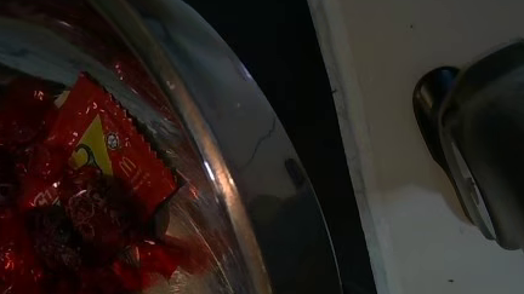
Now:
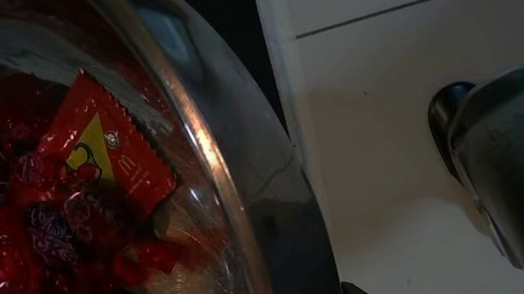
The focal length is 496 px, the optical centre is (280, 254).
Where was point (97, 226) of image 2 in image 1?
moved
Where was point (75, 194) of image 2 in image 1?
moved
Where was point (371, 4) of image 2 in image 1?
out of view
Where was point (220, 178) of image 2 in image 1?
moved
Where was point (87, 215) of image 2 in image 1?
moved
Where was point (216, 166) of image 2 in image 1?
moved
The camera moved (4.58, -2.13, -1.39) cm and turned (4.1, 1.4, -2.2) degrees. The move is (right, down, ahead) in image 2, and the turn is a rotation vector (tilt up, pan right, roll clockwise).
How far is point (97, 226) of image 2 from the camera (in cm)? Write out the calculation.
Same point in image 1: it moved, so can't triangulate
Depth ≈ 14.2 cm
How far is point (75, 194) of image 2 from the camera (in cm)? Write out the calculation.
Same point in image 1: it moved, so can't triangulate
Depth ≈ 14.1 cm
